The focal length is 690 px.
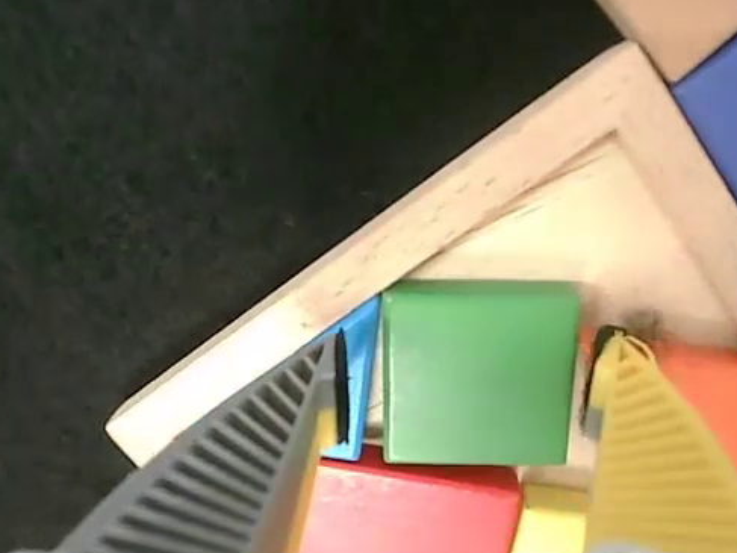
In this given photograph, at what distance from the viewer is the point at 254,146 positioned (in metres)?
0.119

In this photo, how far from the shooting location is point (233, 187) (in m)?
0.122

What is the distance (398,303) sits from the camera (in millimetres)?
118

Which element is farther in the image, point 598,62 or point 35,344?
point 35,344

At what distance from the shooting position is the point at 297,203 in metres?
0.121

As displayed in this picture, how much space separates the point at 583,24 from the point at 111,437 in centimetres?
11.6

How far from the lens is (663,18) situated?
0.333 ft

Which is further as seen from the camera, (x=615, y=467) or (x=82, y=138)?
(x=82, y=138)

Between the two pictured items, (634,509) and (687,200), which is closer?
(634,509)

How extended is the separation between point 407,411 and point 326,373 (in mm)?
22

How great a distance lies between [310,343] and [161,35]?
0.059 meters

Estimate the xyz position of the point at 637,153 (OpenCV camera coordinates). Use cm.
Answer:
(4.2, -1.9, 10.7)

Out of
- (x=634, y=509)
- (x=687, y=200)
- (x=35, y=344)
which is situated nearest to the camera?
(x=634, y=509)

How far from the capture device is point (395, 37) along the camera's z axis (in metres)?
0.109

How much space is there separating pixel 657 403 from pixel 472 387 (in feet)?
0.104

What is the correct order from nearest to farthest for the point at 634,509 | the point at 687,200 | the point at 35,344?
the point at 634,509 < the point at 687,200 < the point at 35,344

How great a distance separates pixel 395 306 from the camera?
119 mm

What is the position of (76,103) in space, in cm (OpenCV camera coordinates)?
(-5.0, -3.0, 11.9)

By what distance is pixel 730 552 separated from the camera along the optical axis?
7.9 centimetres

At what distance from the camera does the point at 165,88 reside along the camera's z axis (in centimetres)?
11.7

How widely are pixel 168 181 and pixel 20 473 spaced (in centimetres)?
7.1

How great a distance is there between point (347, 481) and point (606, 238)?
0.066 metres

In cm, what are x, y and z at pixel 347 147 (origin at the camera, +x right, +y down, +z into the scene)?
(-0.4, -2.2, 11.6)
